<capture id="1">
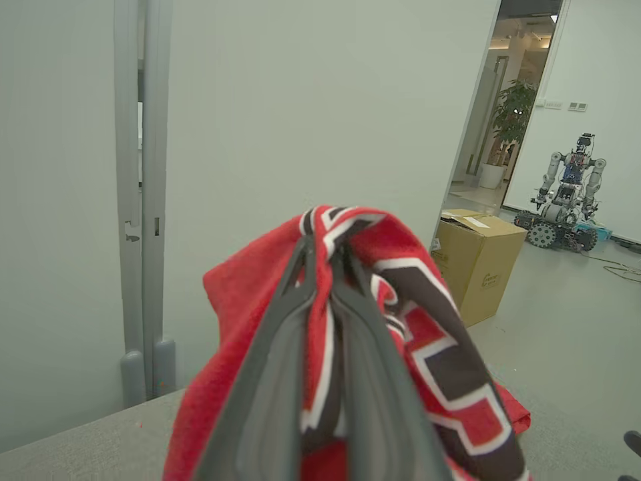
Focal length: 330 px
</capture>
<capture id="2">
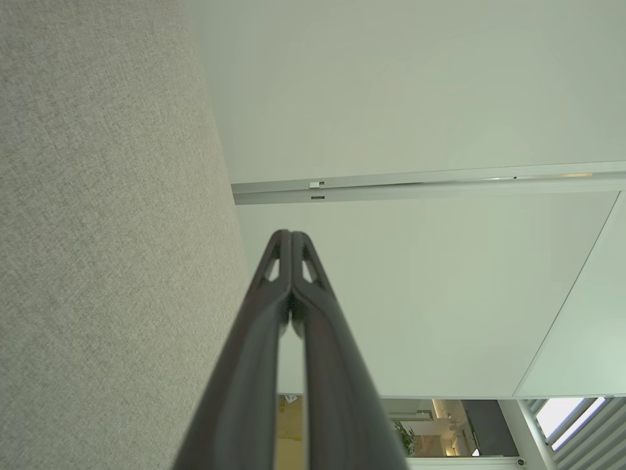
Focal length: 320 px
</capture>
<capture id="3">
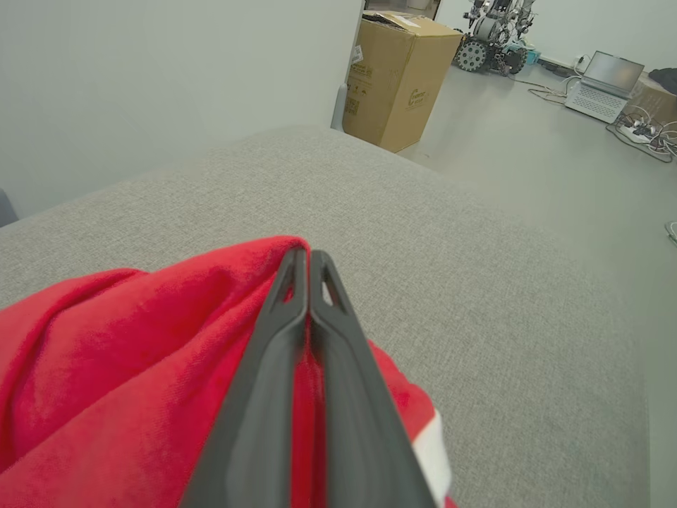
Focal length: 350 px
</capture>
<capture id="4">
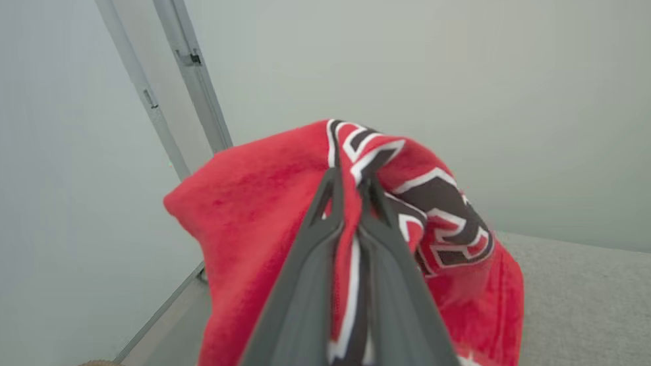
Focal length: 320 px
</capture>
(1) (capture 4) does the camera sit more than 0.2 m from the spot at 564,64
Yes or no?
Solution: Yes.
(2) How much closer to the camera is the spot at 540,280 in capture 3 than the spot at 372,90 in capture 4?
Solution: 0.10 m.
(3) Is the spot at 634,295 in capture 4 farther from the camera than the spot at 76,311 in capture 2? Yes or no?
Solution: Yes.
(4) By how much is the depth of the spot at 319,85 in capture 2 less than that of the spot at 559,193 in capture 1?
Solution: 1.49 m.
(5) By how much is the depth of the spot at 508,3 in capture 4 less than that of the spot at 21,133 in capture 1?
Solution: 0.05 m.
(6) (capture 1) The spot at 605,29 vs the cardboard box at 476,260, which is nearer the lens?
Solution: The cardboard box at 476,260.
